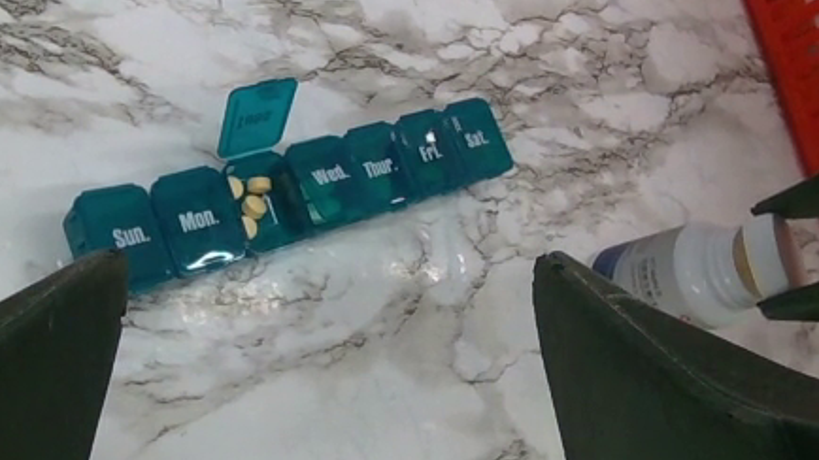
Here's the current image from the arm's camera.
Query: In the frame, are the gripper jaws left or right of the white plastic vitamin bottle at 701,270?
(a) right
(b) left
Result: (b) left
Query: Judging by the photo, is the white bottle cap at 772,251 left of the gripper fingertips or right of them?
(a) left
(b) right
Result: (b) right
